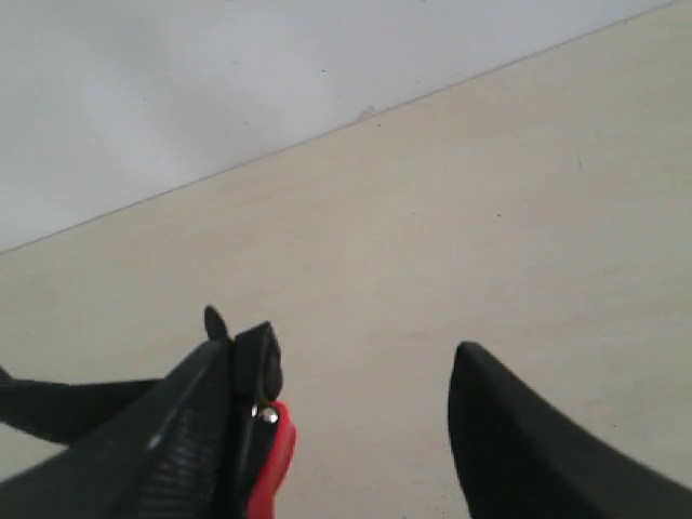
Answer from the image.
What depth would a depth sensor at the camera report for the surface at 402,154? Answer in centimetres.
50.6
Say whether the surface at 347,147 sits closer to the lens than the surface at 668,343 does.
Nope.
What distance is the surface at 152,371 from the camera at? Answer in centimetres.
50.2
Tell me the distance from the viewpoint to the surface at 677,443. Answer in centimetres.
28.2
